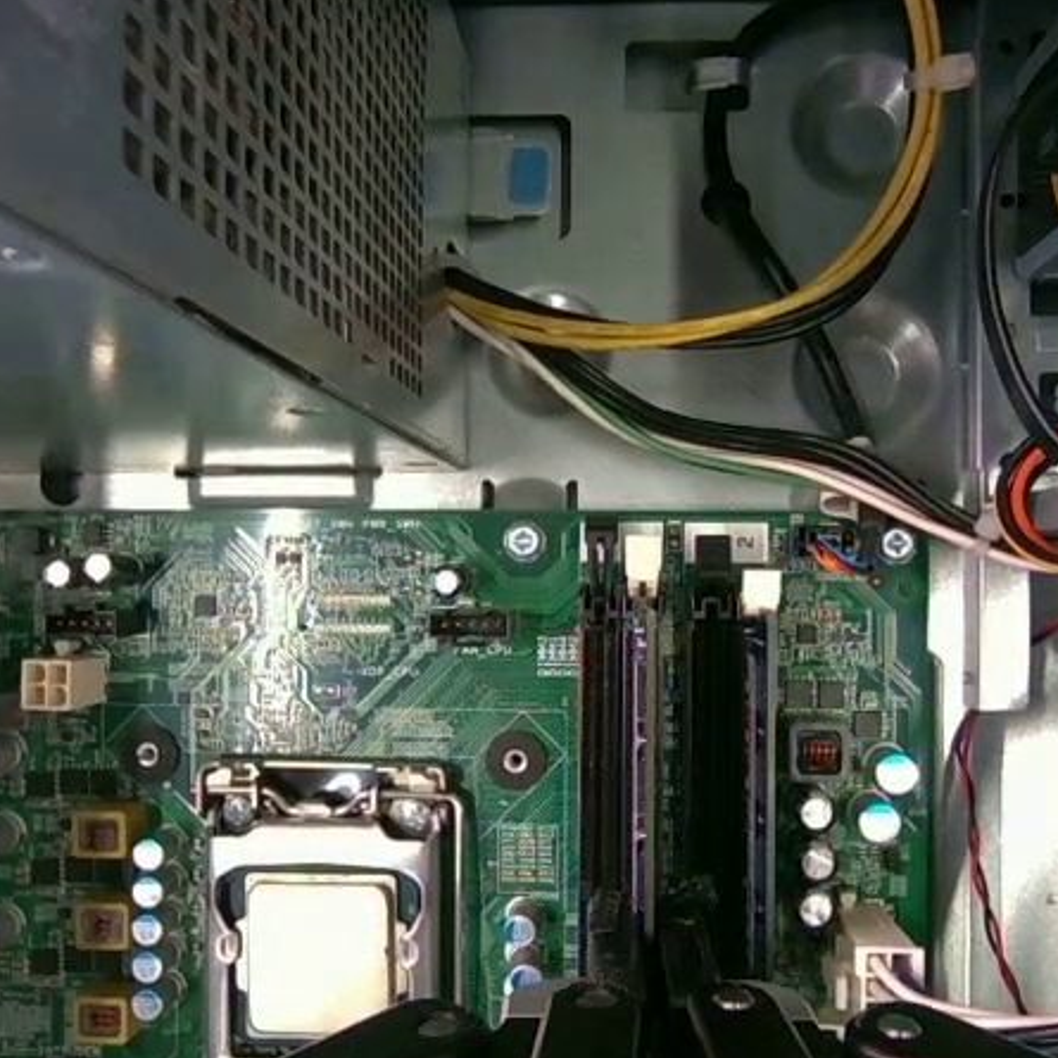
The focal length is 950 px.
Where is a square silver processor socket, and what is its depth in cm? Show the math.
Pixel: (319, 956)
Edges: (241, 956), (393, 956)
Span in the image = 393 - 241 = 152 px
Physical span ~ 3.0 cm
Depth = focal length * physical span / span in the image = 950 * 3.0 / 152 = 18.8 cm
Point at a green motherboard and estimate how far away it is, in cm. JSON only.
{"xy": [305, 624], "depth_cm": 18.9}
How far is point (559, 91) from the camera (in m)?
0.198
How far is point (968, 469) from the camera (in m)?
0.187
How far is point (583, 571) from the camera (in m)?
0.183
